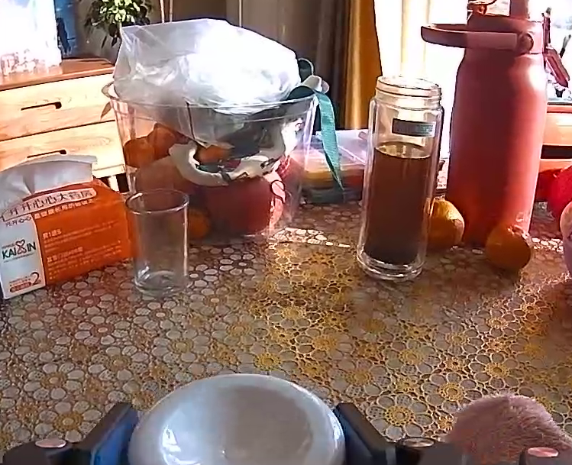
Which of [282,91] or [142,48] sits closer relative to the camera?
[142,48]

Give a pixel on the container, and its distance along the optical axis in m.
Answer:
(238,461), 0.116 m

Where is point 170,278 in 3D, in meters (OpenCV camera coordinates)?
(-0.099, 0.039, 0.487)

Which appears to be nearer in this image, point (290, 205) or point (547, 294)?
point (547, 294)

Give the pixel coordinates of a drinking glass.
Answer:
[158, 243]

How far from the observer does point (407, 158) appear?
47.4 centimetres

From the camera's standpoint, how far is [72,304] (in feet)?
1.51

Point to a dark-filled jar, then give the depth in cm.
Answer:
[398,188], 48.9 cm

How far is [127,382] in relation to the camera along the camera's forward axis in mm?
376

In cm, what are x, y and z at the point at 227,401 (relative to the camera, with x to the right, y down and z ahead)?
(-1.4, 4.1, 13.6)

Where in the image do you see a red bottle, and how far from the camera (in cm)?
(497, 112), 53.4 cm

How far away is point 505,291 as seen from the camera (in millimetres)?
511

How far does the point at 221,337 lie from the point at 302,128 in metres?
0.24

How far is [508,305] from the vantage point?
0.49 m

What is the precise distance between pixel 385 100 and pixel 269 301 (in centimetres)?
19.4

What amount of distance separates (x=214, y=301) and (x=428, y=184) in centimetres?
21.1

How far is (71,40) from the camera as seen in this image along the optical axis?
68.13 inches

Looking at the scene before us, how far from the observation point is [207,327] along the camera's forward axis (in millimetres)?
440

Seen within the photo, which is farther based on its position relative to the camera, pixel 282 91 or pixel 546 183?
pixel 546 183

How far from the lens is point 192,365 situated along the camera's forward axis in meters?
0.40

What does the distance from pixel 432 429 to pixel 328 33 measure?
1.48 meters
